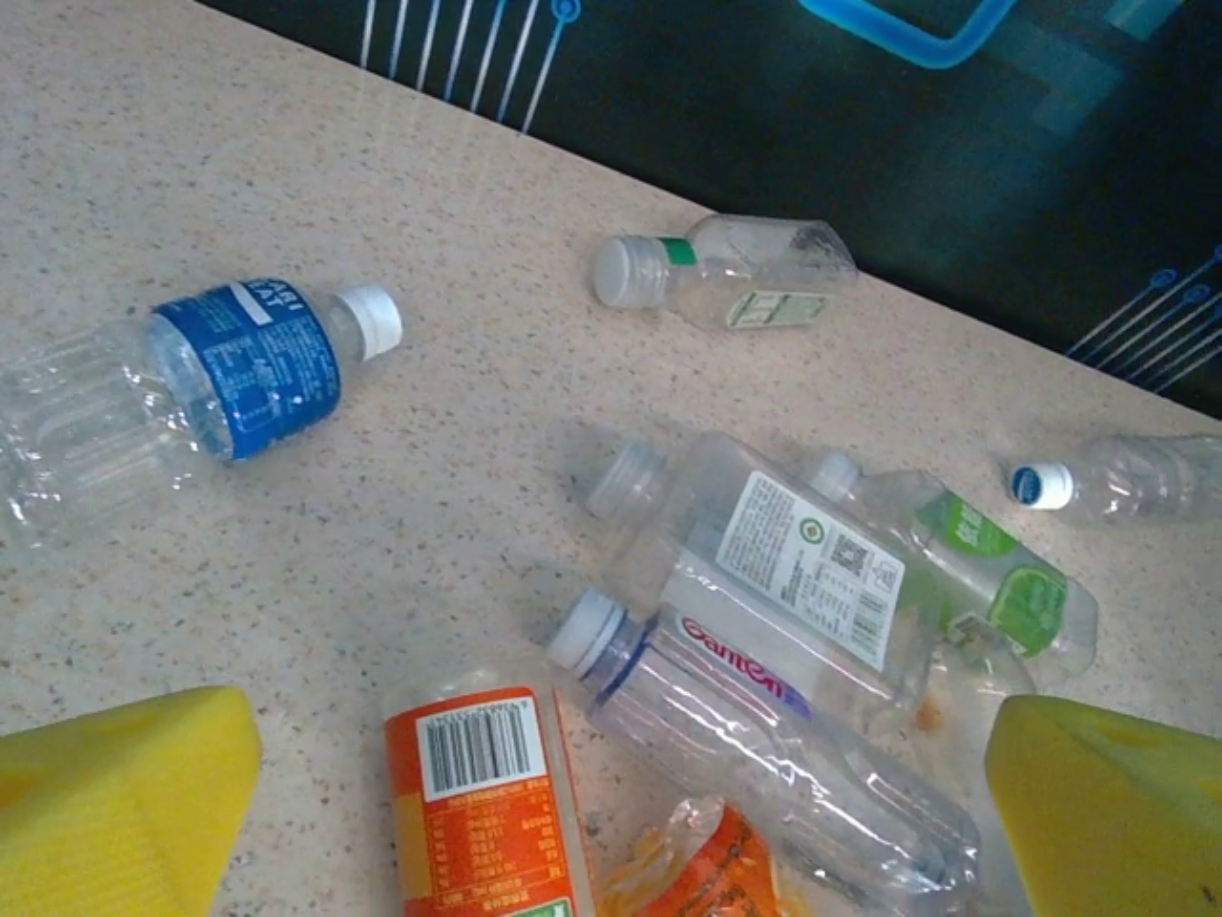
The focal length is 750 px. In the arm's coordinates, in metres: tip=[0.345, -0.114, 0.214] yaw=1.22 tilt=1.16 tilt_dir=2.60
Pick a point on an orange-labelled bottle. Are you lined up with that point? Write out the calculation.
Orange-labelled bottle: pixel (487, 803)
Going straight down, the gripper lands at: (394, 884)
Offset right in the image ≈ 0.019 m
Offset up in the image ≈ 0.019 m
Image right, in the arm's axes = (cos(yaw), sin(yaw)) = (cos(1.22), sin(1.22)) = (0.344, 0.939)
Image up, in the arm's axes = (-sin(yaw), cos(yaw)) = (-0.939, 0.344)
Move = offset right × image right + offset up × image up = 0.019 × (0.344, 0.939) + 0.019 × (-0.939, 0.344) = (-0.011, 0.024) m
Target = tip + move = (0.345, -0.114) + (-0.011, 0.024) = (0.334, -0.090) m
Distance to move = √((-0.011)² + 0.024²) = 0.026 m
Lined up (within 0.02 m)? 0.026 ≥ 0.02, so no
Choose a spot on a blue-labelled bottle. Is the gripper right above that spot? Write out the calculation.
Blue-labelled bottle: pixel (210, 373)
Going straight down, the gripper lands at: (394, 884)
Offset right in the image ≈ -0.095 m
Offset up in the image ≈ 0.145 m
Image right, in the arm's axes = (cos(yaw), sin(yaw)) = (cos(1.22), sin(1.22)) = (0.344, 0.939)
Image up, in the arm's axes = (-sin(yaw), cos(yaw)) = (-0.939, 0.344)
Move = offset right × image right + offset up × image up = -0.095 × (0.344, 0.939) + 0.145 × (-0.939, 0.344) = (-0.169, -0.039) m
Target = tip + move = (0.345, -0.114) + (-0.169, -0.039) = (0.176, -0.153) m
Distance to move = √((-0.169)² + (-0.039)²) = 0.173 m
Lined up (within 0.02 m)? 0.173 ≥ 0.02, so no
